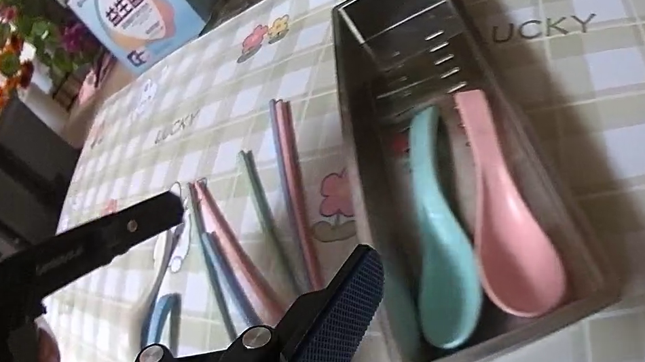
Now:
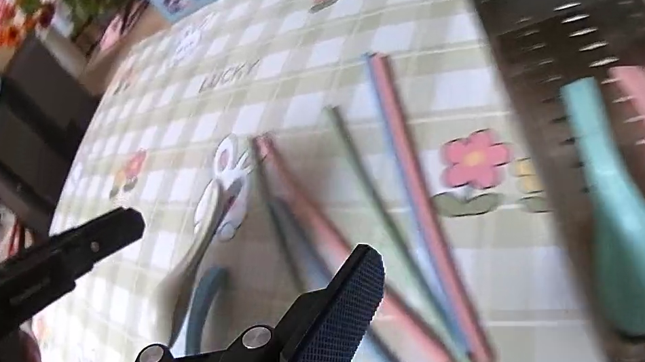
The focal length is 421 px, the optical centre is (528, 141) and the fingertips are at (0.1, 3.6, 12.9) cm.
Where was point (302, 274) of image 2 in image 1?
[225, 297]
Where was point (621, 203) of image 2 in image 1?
[439, 225]
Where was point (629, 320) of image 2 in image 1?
[442, 332]
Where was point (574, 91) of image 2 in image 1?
[415, 123]
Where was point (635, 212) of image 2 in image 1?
[449, 233]
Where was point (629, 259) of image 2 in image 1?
[444, 278]
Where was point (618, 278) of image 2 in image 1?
[434, 294]
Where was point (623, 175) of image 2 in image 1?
[442, 199]
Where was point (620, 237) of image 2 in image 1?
[436, 257]
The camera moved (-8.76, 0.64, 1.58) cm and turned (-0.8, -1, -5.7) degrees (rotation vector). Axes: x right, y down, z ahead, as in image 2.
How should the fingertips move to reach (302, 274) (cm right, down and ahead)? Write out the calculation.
Match in image 1: (225, 297)
Lens distortion: too large to triangulate
Estimated depth ≈ 21.6 cm
Right of the camera ≈ -13.5 cm
Down from the camera ≈ 8.0 cm
From the fingertips = (right, down, depth) − fingertips = (-13.5, 8.0, 21.6) − (0.1, 3.6, 12.9) = (-13.6, 4.4, 8.7) cm
Between the fingers? no
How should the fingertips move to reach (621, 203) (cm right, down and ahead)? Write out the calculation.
Match in image 1: (439, 225)
Lens distortion: small
Without the rotation = (439, 225) rotated by (0.8, 1, 5.7) degrees = (439, 210)
Disparity in x = 439 − 621 = -182 px
Pixels from centre = 439 − 528 = -89 px
Depth = (focal length × move right − pixels from centre × move ahead) ÷ disparity = (421 × (-8.76) − (-89) × 1.58) ÷ (-182) = (-3687.96 − (-140.62)) ÷ (-182) = -3547.34 ÷ (-182) = 19.5 cm
Right of the camera = (x − centre x) × depth ÷ focal length = (621 − 528) × 19.5 ÷ 421 = 4.3 cm
Down from the camera = (y − centre y) × depth ÷ focal length = (203 − 141) × 19.5 ÷ 421 = 2.9 cm
From the fingertips = (right, down, depth) − fingertips = (4.3, 2.9, 19.5) − (0.1, 3.6, 12.9) = (4.2, -0.7, 6.6) cm
Between the fingers? no
